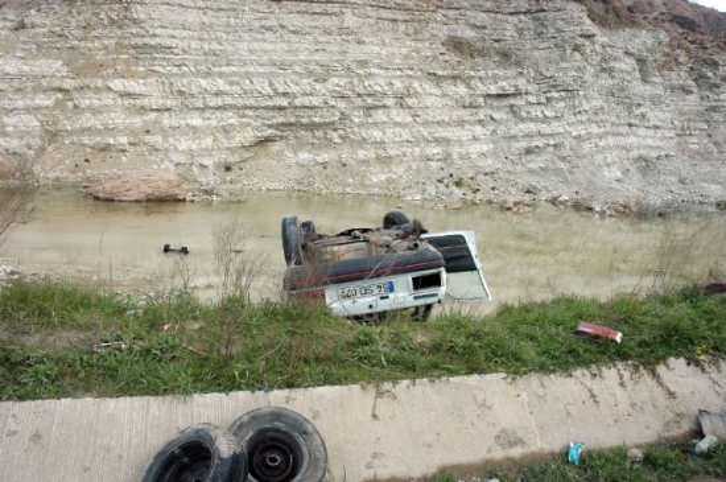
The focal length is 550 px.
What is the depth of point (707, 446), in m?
4.508
